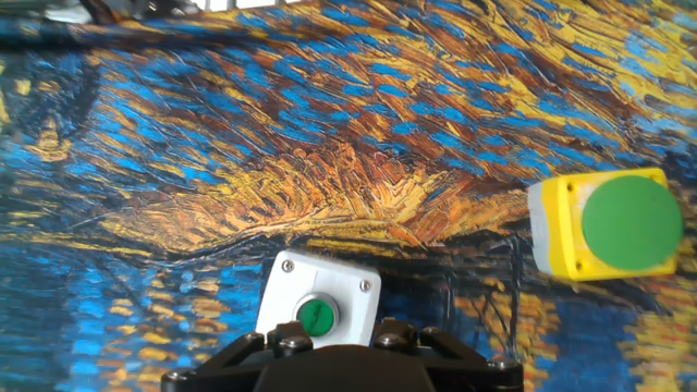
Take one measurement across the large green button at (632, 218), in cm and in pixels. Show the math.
Real span ≈ 5.7 cm
Endpoints: (632, 176), (632, 269)
Span in the image = 269 - 176 = 93 px
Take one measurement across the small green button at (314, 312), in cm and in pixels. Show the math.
Real span ≈ 2.3 cm
Endpoints: (306, 302), (328, 331)
Span in the image = √((328 - 306)² + (331 - 302)²) = 36 px
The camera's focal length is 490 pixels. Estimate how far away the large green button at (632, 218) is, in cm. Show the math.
Depth = focal length · real span / span in the image = 490 · 5.7 / 93 = 30.0 cm
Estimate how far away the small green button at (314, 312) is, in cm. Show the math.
Depth = focal length · real span / span in the image = 490 · 2.3 / 36 = 31.3 cm
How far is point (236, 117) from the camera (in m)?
0.402
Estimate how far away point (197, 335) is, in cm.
39.2
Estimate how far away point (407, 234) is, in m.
0.391
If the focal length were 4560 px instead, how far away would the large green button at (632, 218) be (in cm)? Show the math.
Depth = focal length · real span / span in the image = 4560 · 5.7 / 93 = 279.5 cm
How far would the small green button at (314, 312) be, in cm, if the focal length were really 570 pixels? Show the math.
Depth = focal length · real span / span in the image = 570 · 2.3 / 36 = 36.4 cm
